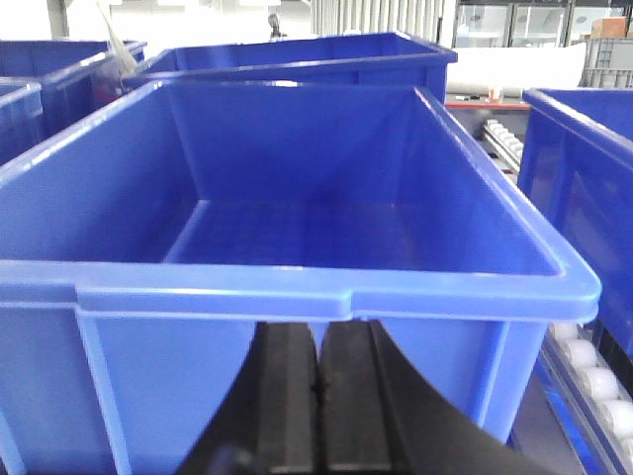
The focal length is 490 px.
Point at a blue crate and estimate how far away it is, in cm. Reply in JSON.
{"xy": [181, 63], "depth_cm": 91.2}
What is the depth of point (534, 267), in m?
0.260
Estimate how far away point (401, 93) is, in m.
0.637
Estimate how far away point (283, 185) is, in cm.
69.1
